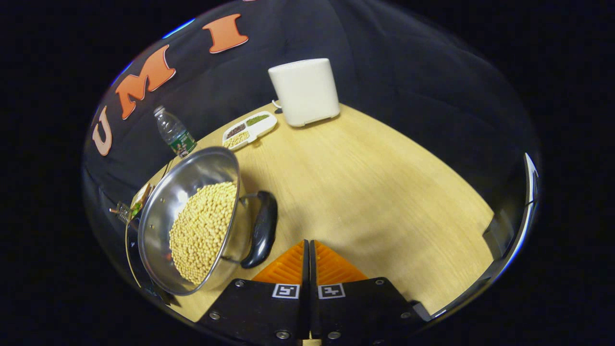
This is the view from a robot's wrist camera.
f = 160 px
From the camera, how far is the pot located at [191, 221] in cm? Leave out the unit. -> 19.1
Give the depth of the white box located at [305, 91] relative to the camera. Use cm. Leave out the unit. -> 24.0
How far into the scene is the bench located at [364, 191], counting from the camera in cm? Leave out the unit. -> 17.6
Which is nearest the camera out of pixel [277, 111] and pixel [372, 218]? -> pixel [372, 218]
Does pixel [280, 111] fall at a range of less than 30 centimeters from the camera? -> no
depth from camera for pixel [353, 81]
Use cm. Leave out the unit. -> 57.5
